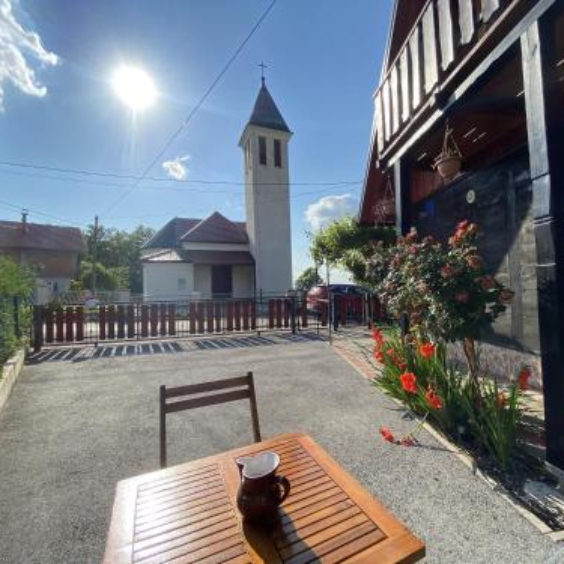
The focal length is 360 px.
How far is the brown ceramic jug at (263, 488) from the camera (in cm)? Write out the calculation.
Edge pixels: (264, 451), (264, 526)
Physical size ≈ 26.1 cm
Size in pixels = 526 - 451 = 75 px
Depth = focal length · physical size / size in pixels = 360 · 26.1 / 75 = 125.3 cm
